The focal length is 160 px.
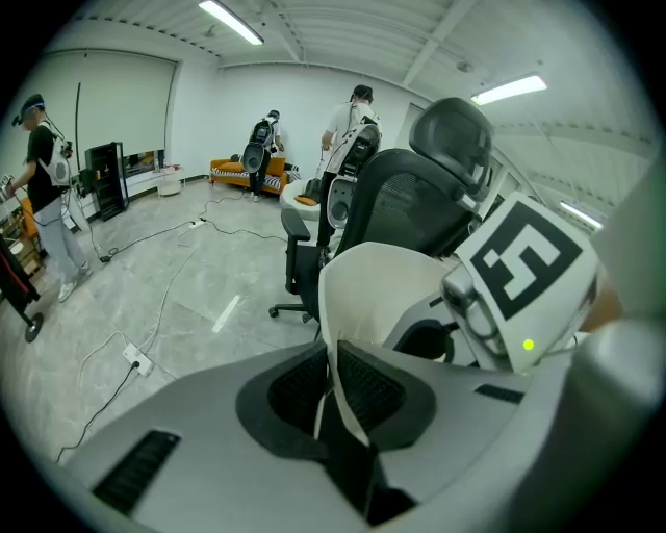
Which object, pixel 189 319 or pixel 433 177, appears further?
pixel 189 319

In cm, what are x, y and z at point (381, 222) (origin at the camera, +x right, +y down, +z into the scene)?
(11.4, -9.9, 34.4)

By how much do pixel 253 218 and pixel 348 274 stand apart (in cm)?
218.6

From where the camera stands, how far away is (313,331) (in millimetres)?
1019

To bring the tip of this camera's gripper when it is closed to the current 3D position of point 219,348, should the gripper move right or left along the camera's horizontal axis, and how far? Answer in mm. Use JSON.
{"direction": "left", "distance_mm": 665}

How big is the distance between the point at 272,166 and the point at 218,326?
2.89 meters

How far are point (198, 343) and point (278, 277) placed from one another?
30.45 inches

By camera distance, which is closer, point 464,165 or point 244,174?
point 464,165

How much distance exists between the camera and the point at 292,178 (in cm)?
267.9

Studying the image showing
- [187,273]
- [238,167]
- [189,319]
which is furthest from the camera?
[238,167]

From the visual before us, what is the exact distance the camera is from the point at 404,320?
140 millimetres

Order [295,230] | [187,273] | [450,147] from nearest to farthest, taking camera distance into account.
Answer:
[450,147]
[295,230]
[187,273]

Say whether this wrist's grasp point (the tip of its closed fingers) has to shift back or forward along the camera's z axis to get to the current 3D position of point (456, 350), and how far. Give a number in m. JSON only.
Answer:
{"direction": "back", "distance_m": 0.024}

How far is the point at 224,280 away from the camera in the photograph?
109.6 cm

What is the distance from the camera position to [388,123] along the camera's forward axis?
88.18 inches

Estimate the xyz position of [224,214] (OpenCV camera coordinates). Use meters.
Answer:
(-1.455, -0.681, 1.825)

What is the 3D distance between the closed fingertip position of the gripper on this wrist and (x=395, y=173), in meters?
0.27

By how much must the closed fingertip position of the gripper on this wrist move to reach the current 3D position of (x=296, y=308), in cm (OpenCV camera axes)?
(-23.6, 22.6, 85.8)

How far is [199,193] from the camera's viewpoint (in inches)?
85.20

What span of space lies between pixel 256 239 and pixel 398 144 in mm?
3063

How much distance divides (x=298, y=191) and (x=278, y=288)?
6.679ft

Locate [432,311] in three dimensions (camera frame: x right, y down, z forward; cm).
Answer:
(8.7, 4.1, 11.9)

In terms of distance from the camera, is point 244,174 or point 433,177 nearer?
point 433,177

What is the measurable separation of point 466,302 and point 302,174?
11.504 feet

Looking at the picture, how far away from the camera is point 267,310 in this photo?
3.394 ft

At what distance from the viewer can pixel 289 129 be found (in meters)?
2.46

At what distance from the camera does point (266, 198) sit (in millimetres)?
2678
